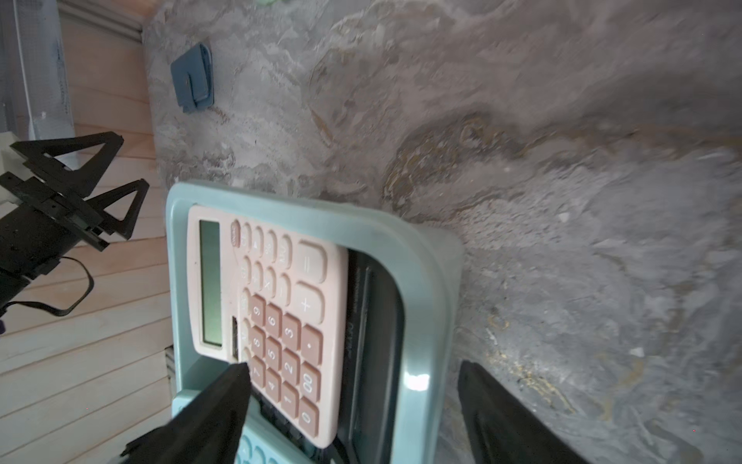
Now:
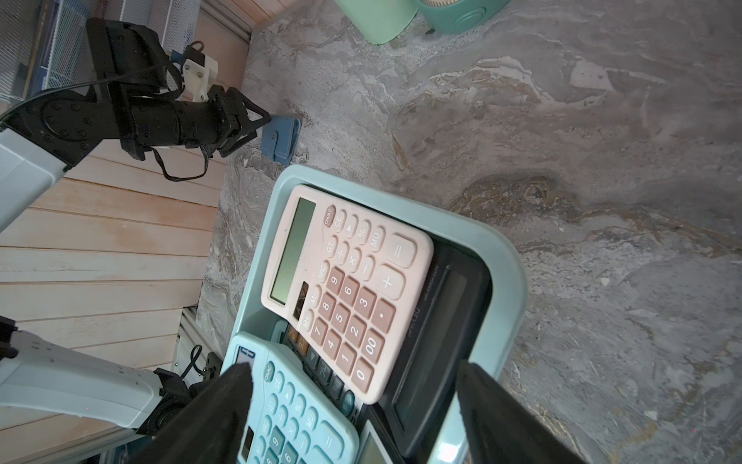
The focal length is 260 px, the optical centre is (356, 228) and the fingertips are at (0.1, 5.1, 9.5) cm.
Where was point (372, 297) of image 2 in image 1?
[296, 325]
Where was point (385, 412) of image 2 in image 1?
[345, 448]
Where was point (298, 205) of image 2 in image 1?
[200, 230]
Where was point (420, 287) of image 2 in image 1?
[343, 301]
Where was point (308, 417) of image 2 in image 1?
out of view
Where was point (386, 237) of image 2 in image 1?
[293, 249]
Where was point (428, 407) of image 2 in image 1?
[379, 437]
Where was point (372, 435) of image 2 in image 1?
out of view
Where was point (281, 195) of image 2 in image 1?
[176, 223]
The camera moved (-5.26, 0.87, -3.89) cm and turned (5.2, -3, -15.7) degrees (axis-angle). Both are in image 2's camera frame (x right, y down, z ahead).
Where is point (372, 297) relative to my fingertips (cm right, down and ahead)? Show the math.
Match in image 1: (296, 325)
Lens distortion: small
With the camera's turn undone = (296, 325) rotated by (-5.2, 3, 15.7) degrees = (280, 332)
Shift in x = 280 - 372 = -92 px
Pixels from centre = 280 - 356 = -76 px
Depth = (focal length * move right - pixels from centre * move ahead) / shift = (260 * (-5.26) - (-76) * (-3.89)) / (-92) = (-1367.6 - 295.64) / (-92) = -1663.24 / (-92) = 18.1 cm
Right of the camera: about 1.2 cm
Down from the camera: about 4.5 cm
From the fingertips = (right, down, depth) - fingertips = (1.2, 4.5, 18.1) - (0.1, 5.1, 9.5) = (1.1, -0.6, 8.6) cm
Would closing now pinch that exact spot? no
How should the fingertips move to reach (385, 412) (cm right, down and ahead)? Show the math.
Match in image 1: (345, 448)
Lens distortion: small
With the camera's turn undone = (345, 448) rotated by (-5.2, 3, 15.7) degrees = (291, 479)
Shift in x = 291 - 385 = -94 px
Pixels from centre = 291 - 356 = -65 px
Depth = (focal length * move right - pixels from centre * move ahead) / shift = (260 * (-5.26) - (-65) * (-3.89)) / (-94) = (-1367.6 - 252.85) / (-94) = -1620.45 / (-94) = 17.2 cm
Right of the camera: about 1.9 cm
Down from the camera: about 11.4 cm
From the fingertips = (right, down, depth) - fingertips = (1.9, 11.4, 17.2) - (0.1, 5.1, 9.5) = (1.8, 6.3, 7.7) cm
Would closing now pinch that exact spot? no
